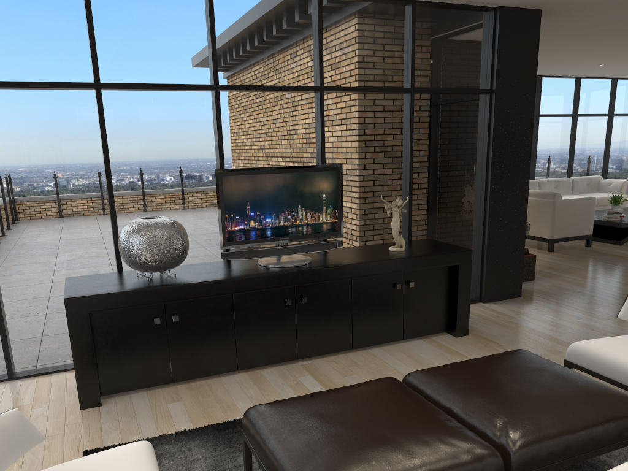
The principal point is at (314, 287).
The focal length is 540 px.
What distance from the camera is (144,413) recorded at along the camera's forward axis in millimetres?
3377

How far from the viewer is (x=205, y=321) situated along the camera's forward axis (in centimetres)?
373

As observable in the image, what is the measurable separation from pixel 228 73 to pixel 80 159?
4.14 ft

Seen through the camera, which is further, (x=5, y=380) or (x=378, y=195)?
(x=378, y=195)

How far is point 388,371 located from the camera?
3.90 m

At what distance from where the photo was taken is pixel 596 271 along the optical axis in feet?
21.8

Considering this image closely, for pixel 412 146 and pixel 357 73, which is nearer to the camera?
pixel 357 73

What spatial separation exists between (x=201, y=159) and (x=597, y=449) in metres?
3.25

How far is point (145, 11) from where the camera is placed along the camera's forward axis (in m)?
3.79

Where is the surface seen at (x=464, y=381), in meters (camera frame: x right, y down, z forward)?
(0.72, 0.45, 2.58)

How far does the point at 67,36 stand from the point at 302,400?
2.97 metres

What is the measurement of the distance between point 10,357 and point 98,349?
0.90 meters

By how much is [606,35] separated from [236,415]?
618 centimetres

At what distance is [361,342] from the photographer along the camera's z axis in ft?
14.0

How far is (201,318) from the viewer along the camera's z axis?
12.2 feet

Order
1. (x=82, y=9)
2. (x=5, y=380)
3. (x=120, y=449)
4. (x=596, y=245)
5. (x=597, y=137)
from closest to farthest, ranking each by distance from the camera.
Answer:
(x=120, y=449), (x=82, y=9), (x=5, y=380), (x=596, y=245), (x=597, y=137)

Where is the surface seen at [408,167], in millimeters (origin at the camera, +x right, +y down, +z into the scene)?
(847, -1075, 4837)

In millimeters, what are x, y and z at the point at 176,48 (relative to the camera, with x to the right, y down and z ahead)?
(-996, -1726, 3917)

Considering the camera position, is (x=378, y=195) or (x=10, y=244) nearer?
(x=10, y=244)

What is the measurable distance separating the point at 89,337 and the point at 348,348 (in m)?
1.88

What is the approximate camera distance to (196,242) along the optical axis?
4288 mm

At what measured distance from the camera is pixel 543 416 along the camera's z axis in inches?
88.8

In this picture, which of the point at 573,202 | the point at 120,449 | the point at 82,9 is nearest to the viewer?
the point at 120,449
